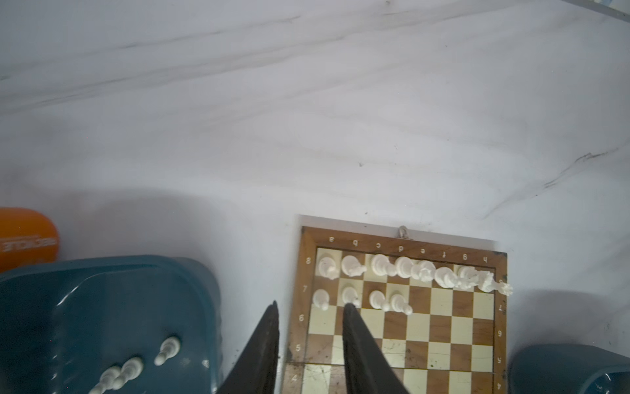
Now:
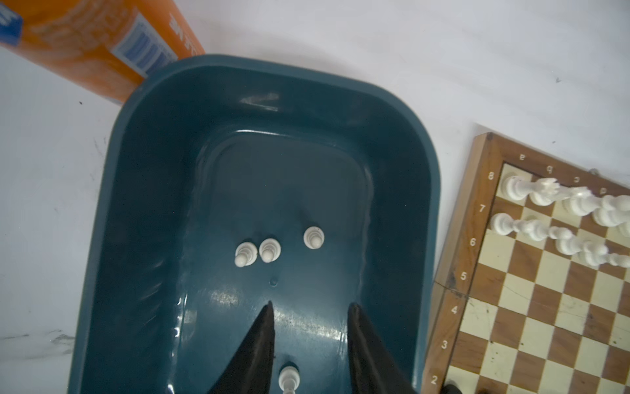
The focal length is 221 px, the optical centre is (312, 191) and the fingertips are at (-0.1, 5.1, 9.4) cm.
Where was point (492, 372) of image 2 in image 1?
out of view
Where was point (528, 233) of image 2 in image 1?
[342, 300]
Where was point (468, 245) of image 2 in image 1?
[298, 321]
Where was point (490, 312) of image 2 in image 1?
[325, 371]
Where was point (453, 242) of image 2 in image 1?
[286, 322]
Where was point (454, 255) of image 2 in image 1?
[288, 333]
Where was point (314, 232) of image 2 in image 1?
[168, 344]
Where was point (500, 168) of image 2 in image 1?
[315, 253]
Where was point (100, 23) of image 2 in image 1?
out of view
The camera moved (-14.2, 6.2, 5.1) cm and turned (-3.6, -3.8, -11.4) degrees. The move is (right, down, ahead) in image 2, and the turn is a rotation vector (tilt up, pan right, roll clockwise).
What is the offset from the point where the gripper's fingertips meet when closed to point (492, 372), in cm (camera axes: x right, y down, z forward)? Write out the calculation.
In image 1: out of view, so can't triangulate
Estimated depth ≈ 16.9 cm
Right of the camera ≈ 13.8 cm
Down from the camera ≈ 12.9 cm
Offset = (right, down, depth) - fingertips = (13.8, 12.9, 16.9) - (-0.1, 5.1, 9.4) = (13.9, 7.8, 7.5) cm
Between the fingers? no
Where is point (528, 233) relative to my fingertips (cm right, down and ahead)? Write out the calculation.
In image 1: (342, 300)
Lens distortion: small
Without the rotation = (342, 300) rotated by (3.6, 3.8, 11.4) degrees = (335, 289)
Parallax in x = 335 - 528 = -193 px
Pixels from centre = 335 - 312 = 23 px
Depth = (focal length · move right - pixels from centre · move ahead) / parallax = (221 · (-14.2) - 23 · 5.1) / (-193) = (-3138.2 - 117.3) / (-193) = -3255.5 / (-193) = 16.9 cm
Right of the camera ≈ 16.5 cm
Down from the camera ≈ 3.0 cm
Offset = (right, down, depth) - fingertips = (16.5, 3.0, 16.9) - (-0.1, 5.1, 9.4) = (16.6, -2.1, 7.5) cm
Between the fingers? no
